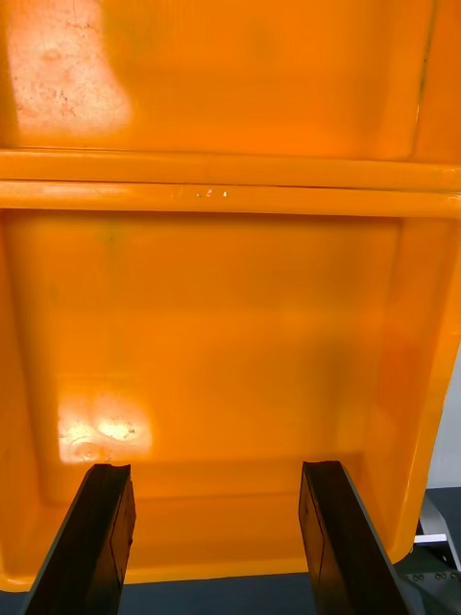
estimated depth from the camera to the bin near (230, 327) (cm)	30.7
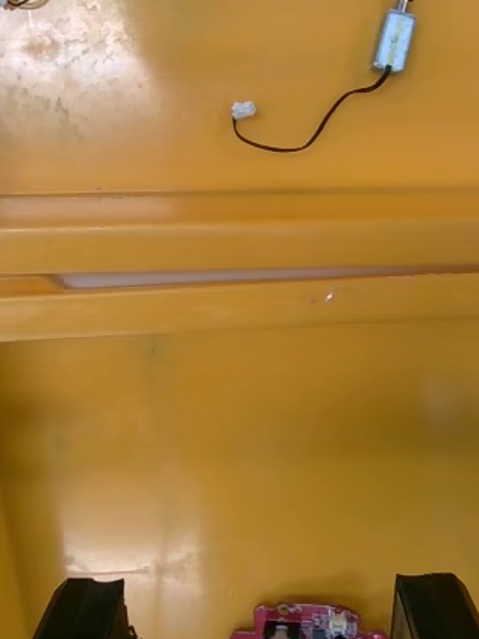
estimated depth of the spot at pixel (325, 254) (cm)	18.3
